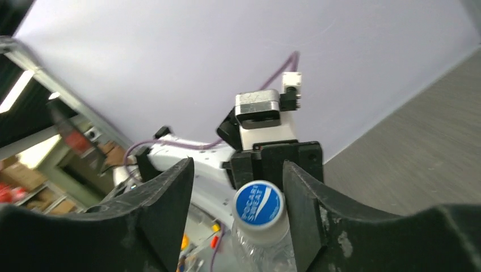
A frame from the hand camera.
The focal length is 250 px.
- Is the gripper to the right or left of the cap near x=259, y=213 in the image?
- Left
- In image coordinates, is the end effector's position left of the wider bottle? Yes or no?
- Yes
